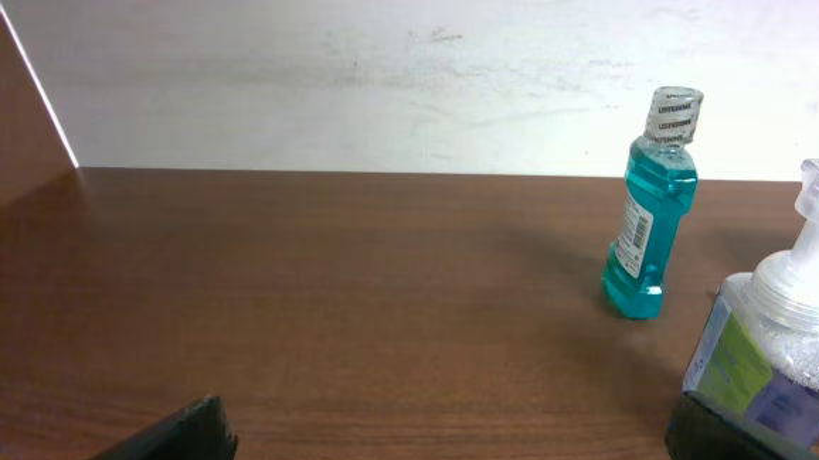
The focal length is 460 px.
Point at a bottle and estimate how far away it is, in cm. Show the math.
Pixel: (662, 179)
Opposite edges: (631, 318), (680, 88)
Size in the image = sqrt((680 - 631)^2 + (318 - 88)^2) = 235 px
Actual size ≈ 17.6 cm
Depth = focal length * actual size / size in the image = 460 * 17.6 / 235 = 34.5 cm
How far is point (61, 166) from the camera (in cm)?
63.4
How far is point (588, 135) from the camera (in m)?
0.596
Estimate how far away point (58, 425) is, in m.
0.293
